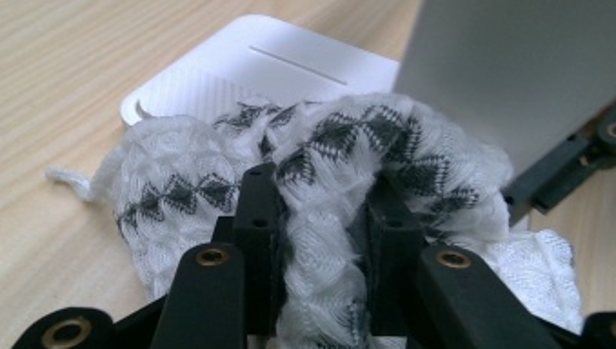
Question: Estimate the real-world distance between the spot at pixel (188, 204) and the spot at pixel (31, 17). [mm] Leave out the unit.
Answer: 210

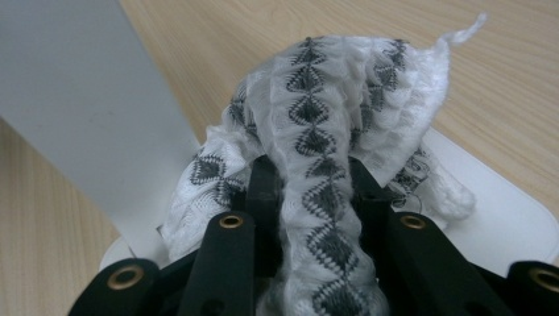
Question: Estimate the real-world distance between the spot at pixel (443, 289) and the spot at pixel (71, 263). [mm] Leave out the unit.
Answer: 162

